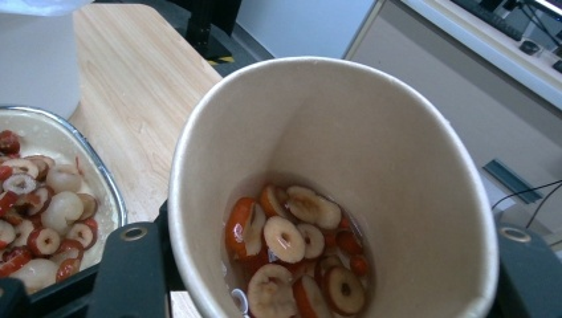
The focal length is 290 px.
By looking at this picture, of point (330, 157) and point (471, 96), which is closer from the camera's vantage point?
point (330, 157)

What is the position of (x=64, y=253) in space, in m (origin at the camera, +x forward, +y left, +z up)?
(0.160, 0.121, -0.053)

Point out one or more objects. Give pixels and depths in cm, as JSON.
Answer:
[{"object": "paper cup", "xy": [371, 133], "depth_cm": 10.0}, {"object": "foil tray", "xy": [106, 180], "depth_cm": 17.9}]

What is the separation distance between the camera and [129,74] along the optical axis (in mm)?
432

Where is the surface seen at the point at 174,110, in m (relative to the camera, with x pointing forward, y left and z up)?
(0.418, 0.154, 0.070)

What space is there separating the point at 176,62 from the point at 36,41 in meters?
0.259

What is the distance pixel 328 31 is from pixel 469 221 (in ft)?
5.051

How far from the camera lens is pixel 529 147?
3.550ft

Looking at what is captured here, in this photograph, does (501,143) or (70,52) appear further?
(501,143)

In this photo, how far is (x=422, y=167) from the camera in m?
0.085

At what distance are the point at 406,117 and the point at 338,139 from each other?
0.109 ft

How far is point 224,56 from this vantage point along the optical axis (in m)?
1.662

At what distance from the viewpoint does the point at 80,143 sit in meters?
0.191

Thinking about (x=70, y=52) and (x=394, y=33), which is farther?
(x=394, y=33)

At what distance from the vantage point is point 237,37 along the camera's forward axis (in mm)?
1867

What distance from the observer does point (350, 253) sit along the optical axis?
0.420 feet

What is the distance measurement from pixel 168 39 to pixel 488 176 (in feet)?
4.288

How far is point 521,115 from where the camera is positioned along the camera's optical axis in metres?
1.064
